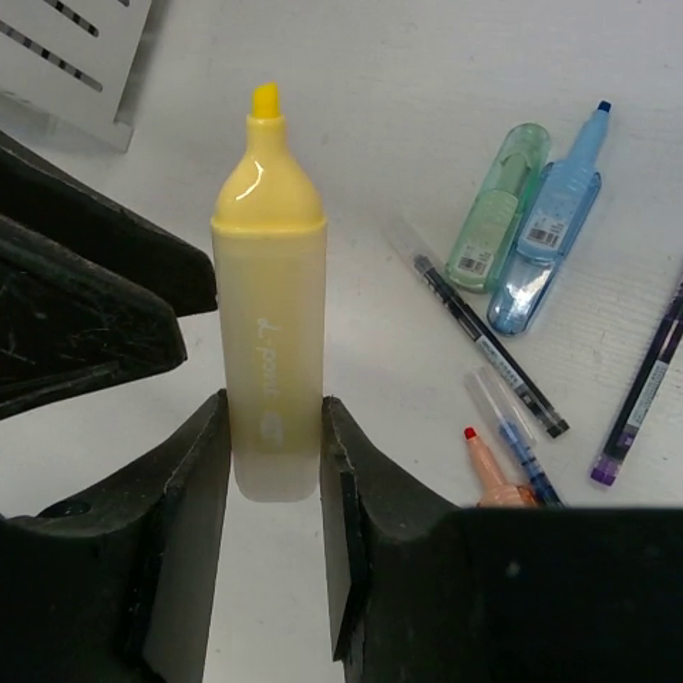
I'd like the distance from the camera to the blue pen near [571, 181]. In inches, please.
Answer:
It's 10.0 inches away.
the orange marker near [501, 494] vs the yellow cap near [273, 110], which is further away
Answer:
The orange marker is further away.
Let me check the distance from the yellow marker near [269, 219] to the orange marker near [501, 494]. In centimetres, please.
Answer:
That's roughly 19.9 centimetres.
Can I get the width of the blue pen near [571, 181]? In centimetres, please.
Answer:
My estimate is 2.4 centimetres.
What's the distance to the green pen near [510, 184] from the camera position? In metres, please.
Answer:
The green pen near [510, 184] sits about 0.271 metres away.
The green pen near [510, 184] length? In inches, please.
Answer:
3.4 inches, roughly.
